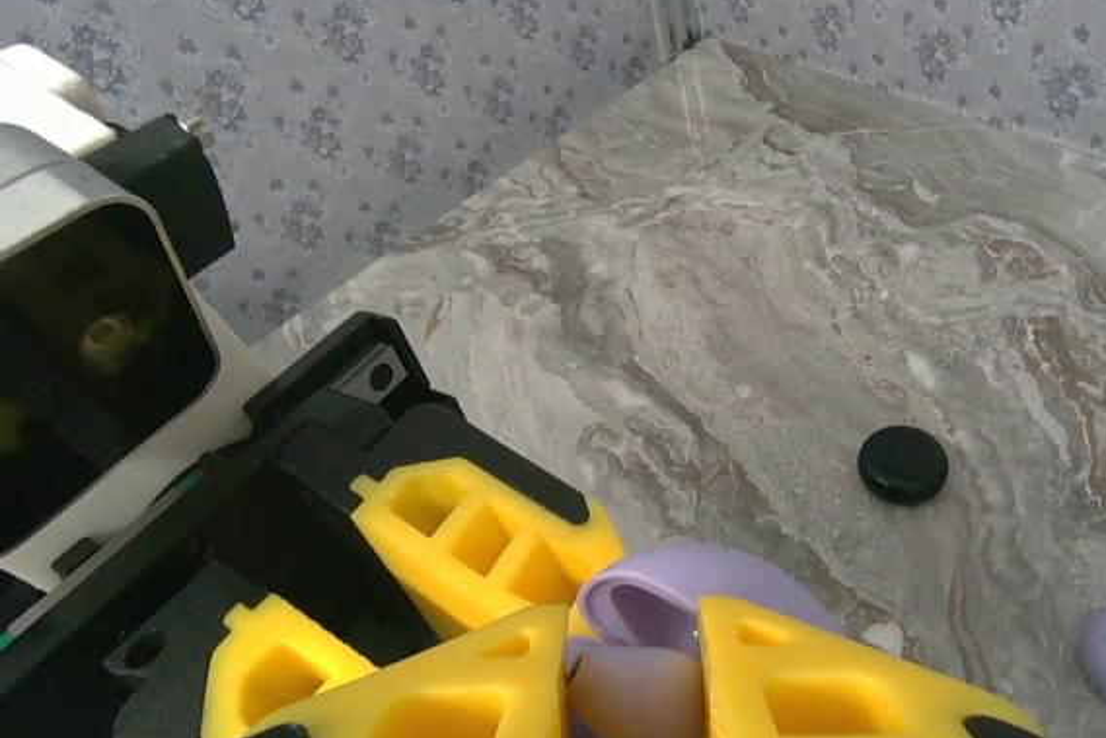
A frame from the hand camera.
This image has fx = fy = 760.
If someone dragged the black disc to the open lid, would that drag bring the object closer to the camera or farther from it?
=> closer
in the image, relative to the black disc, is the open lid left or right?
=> left
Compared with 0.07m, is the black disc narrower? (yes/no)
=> Yes.
